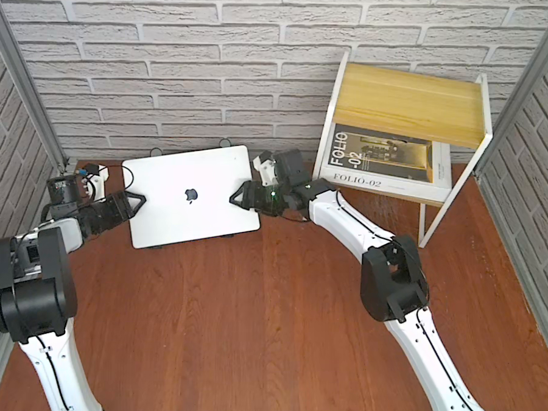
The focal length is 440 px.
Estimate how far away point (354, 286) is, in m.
0.995
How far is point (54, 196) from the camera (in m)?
0.847
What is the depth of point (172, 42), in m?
0.991
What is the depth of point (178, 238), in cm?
106.4
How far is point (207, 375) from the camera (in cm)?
86.6
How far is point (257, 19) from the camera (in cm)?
94.7
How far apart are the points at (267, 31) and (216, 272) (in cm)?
55.0
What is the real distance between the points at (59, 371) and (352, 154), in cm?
69.7
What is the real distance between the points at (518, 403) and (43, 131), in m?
1.230
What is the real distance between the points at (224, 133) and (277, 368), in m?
0.620
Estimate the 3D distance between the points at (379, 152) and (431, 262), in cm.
29.2
